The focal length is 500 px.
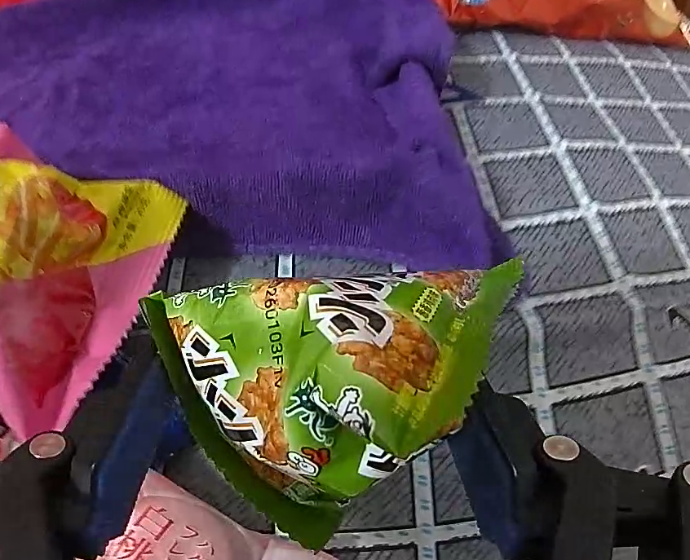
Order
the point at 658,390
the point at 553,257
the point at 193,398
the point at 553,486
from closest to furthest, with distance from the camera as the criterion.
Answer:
1. the point at 553,486
2. the point at 193,398
3. the point at 658,390
4. the point at 553,257

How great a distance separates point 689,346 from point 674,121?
0.486ft

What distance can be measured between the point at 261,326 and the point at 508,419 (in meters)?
0.049

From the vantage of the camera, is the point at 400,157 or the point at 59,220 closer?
the point at 59,220

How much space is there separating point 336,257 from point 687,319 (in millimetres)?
145

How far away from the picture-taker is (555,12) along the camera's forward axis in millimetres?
264

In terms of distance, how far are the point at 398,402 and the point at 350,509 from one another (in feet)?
0.282

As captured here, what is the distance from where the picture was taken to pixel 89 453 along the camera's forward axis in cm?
7.1

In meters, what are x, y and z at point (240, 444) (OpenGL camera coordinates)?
(-0.019, -0.032, -0.091)

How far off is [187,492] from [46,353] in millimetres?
59

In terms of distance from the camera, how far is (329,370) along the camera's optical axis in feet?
0.255

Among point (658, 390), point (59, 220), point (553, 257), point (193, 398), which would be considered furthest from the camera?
point (553, 257)

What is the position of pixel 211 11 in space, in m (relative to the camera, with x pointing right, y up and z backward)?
(-0.087, 0.177, -0.290)

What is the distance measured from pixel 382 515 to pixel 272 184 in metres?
0.116

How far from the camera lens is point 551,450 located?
0.079 metres

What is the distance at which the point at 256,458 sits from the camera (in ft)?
0.295

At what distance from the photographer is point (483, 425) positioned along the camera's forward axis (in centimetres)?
8.8

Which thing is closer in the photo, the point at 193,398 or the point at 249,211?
the point at 193,398

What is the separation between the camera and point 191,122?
236 millimetres

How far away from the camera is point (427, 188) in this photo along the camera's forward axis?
0.546ft

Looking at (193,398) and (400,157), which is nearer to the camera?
(193,398)

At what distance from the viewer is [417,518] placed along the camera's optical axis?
140mm

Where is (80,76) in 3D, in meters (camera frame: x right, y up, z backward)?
(-0.168, 0.127, -0.267)
